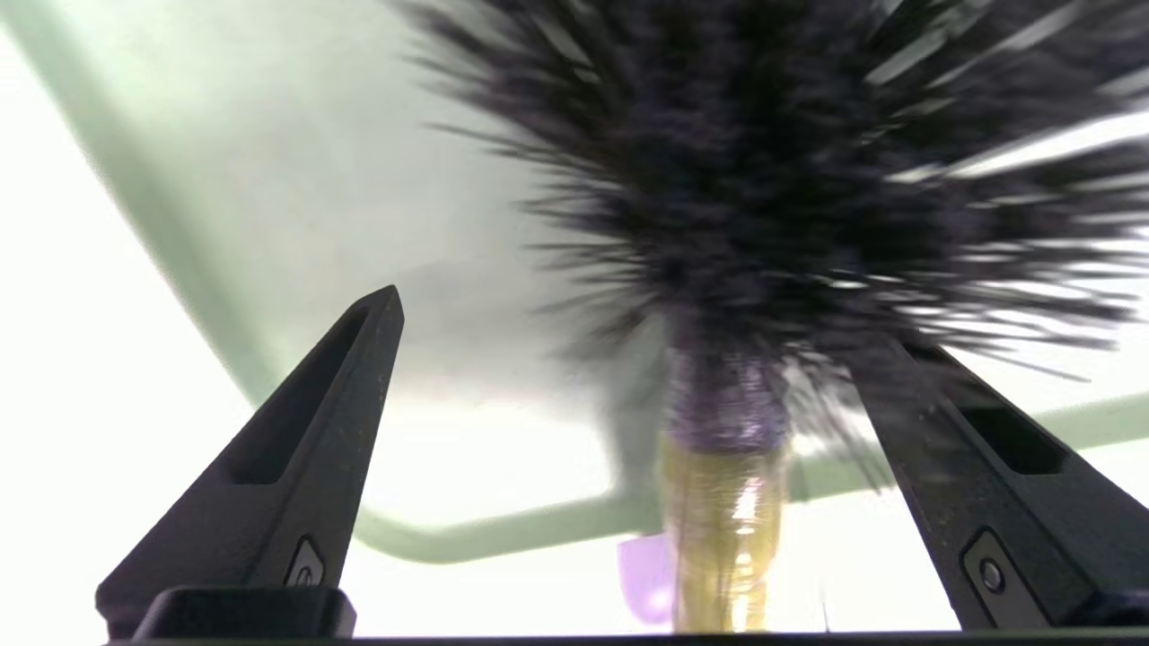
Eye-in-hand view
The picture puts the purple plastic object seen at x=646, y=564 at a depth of 183 mm.
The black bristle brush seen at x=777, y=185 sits 109 mm from the camera.
